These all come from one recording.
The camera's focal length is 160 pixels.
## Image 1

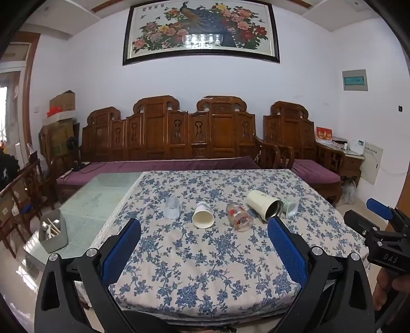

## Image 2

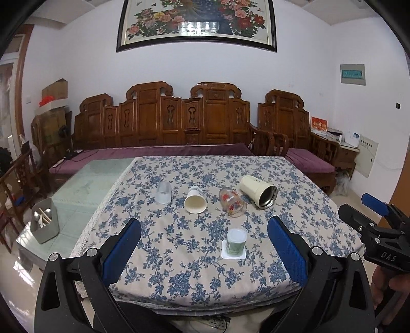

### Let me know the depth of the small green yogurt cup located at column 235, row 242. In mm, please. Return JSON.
{"answer_mm": 330}

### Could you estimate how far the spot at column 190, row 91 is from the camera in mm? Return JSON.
{"answer_mm": 1452}

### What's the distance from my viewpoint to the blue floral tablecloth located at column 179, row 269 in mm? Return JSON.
{"answer_mm": 321}

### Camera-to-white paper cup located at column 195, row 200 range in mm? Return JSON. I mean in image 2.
{"answer_mm": 493}

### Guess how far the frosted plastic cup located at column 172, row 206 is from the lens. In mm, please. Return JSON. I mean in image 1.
{"answer_mm": 545}

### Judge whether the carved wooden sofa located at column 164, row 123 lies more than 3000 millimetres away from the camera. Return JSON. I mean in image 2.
{"answer": false}

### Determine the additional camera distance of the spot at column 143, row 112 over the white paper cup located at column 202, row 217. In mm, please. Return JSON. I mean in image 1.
{"answer_mm": 1037}

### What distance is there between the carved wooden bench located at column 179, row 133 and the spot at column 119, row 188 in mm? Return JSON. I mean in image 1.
{"answer_mm": 979}

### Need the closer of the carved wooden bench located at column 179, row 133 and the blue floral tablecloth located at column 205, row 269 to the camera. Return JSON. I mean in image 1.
{"answer": "blue floral tablecloth"}

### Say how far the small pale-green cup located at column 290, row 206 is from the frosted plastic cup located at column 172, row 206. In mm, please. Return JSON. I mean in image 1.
{"answer_mm": 449}

